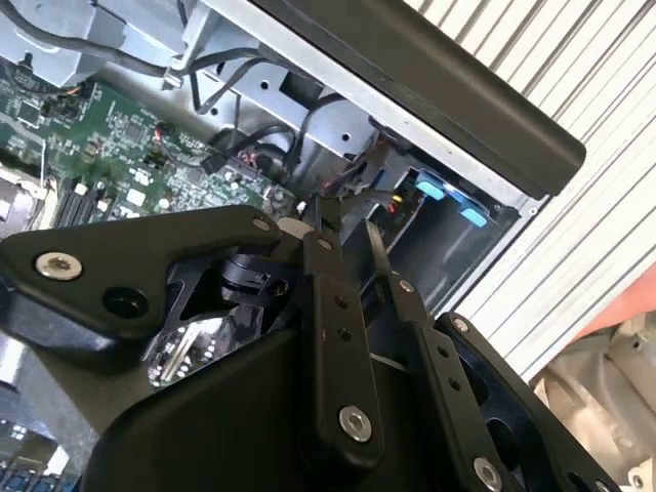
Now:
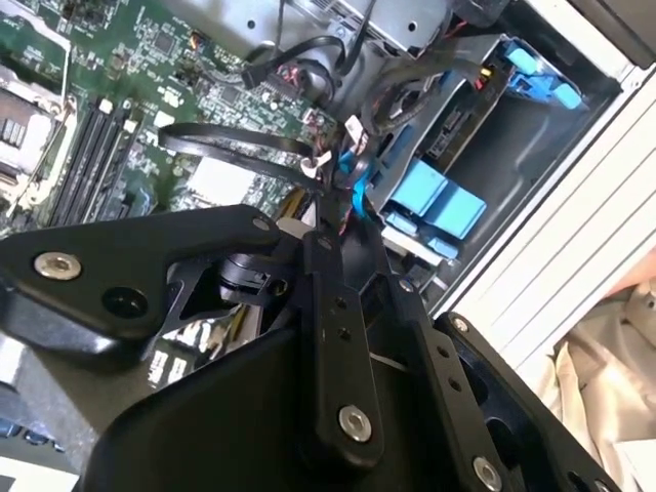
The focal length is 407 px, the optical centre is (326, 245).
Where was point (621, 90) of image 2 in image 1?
[519, 216]
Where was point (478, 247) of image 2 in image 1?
hidden
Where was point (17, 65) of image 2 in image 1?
[2, 152]
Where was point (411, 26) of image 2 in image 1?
[345, 136]
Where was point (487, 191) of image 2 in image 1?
[419, 282]
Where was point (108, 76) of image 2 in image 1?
[83, 160]
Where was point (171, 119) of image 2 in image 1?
[142, 195]
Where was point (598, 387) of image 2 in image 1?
[567, 427]
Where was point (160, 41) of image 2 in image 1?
[130, 130]
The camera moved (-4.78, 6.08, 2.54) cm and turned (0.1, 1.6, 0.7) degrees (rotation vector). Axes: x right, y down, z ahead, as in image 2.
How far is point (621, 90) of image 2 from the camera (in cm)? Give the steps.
Same point in image 1: (519, 216)
Lens distortion: small
With the camera's turn undone = (519, 216) rotated by (-0.1, -1.6, -0.7) degrees = (505, 215)
Parallax in y = 215 - 90 = 125 px
Pixels from centre = 215 - 245 = -30 px
Depth = (focal length · move down - pixels from centre · move ahead) / parallax = (407 · 6.08 - (-30) · 2.54) / 125 = (2474.56 - (-76.2)) / 125 = 2550.76 / 125 = 20.4 cm
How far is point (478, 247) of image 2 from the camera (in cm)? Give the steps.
Same point in image 1: hidden, so can't triangulate
Estimated depth ≈ 24.9 cm
